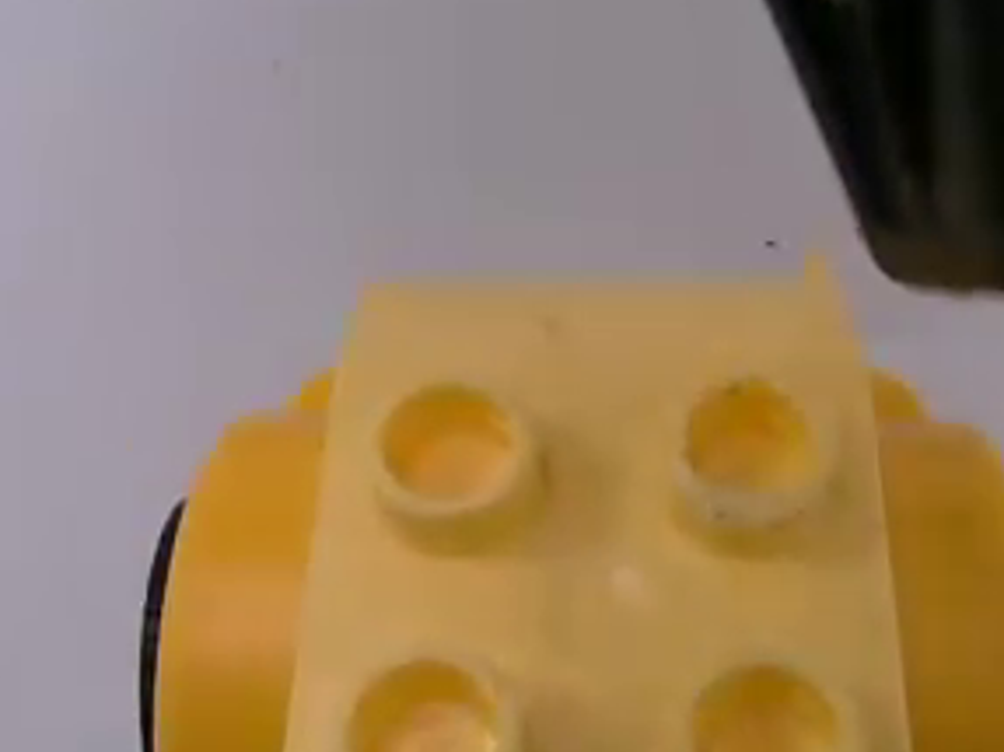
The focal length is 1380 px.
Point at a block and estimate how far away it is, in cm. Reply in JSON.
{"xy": [599, 708], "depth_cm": 6.9}
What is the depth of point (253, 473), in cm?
8.5
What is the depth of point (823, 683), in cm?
6.8
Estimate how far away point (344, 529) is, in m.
0.075
